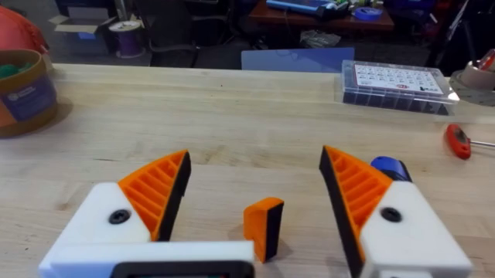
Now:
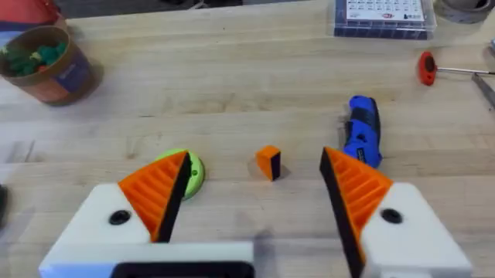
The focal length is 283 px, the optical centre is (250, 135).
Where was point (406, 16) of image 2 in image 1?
[422, 88]
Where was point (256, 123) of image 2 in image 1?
[247, 181]
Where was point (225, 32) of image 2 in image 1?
[222, 89]
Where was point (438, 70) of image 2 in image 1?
[471, 144]
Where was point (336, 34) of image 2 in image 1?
[345, 101]
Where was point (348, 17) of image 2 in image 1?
[359, 83]
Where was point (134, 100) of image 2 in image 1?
[96, 141]
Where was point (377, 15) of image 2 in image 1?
[391, 85]
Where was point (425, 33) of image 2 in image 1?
[445, 108]
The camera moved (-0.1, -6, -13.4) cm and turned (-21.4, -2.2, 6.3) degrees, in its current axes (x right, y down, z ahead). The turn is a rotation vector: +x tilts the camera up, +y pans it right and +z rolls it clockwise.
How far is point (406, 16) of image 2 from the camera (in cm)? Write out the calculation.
In image 1: (422, 88)
Lens distortion: small
Without the rotation = (422, 88) rotated by (21.4, 2.2, -6.3) degrees = (454, -62)
Disparity in y = -62 - 16 = -78 px
Pixels from centre = -62 - 135 = -197 px
Depth = (focal length * move down - pixels from centre * move ahead) / disparity = (283 * (-6) - (-197) * (-13.4)) / (-78) = (-1698 - 2639.8) / (-78) = -4337.8 / (-78) = 55.6 cm
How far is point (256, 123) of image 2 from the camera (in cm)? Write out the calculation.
In image 1: (247, 181)
Lens distortion: small
Without the rotation = (247, 181) rotated by (21.4, 2.2, -6.3) degrees = (257, 74)
Disparity in y = 74 - 123 = -49 px
Pixels from centre = 74 - 135 = -61 px
Depth = (focal length * move down - pixels from centre * move ahead) / disparity = (283 * (-6) - (-61) * (-13.4)) / (-49) = (-1698 - 817.4) / (-49) = -2515.4 / (-49) = 51.3 cm
